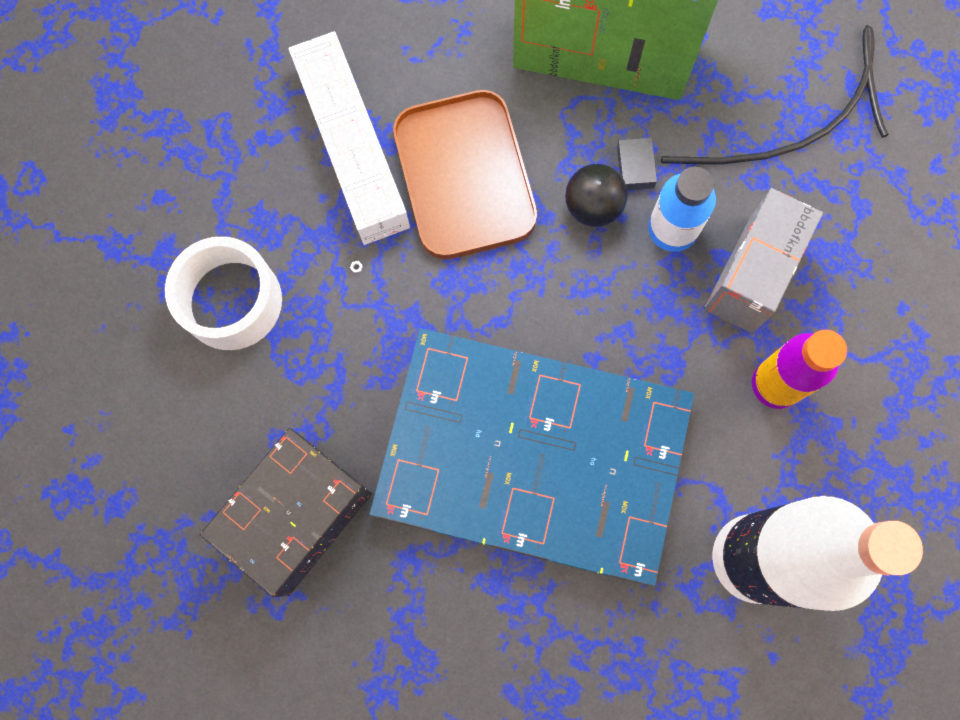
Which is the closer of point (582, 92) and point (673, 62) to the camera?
point (673, 62)

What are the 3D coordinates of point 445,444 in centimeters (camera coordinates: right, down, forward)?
(-3.0, 7.3, 83.6)

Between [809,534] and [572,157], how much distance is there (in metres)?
0.443

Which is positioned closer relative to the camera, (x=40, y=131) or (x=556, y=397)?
(x=556, y=397)

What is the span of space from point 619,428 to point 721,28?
16.42 inches

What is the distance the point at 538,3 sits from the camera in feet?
2.720

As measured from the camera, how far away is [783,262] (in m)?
0.816

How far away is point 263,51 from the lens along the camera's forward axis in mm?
953

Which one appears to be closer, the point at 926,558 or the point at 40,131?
the point at 926,558

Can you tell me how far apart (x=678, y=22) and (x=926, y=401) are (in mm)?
399

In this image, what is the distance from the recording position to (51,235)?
3.001 feet

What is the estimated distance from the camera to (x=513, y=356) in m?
0.852

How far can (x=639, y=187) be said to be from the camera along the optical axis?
35.74 inches

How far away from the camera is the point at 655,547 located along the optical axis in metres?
0.814

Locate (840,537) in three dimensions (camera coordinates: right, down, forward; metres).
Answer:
(0.221, 0.109, 0.592)

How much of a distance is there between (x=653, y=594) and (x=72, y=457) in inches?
20.82

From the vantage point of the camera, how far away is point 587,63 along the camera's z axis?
90.4 cm

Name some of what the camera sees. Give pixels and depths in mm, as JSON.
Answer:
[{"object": "bottle", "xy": [682, 209], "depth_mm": 818}, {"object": "block", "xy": [637, 163], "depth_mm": 901}]
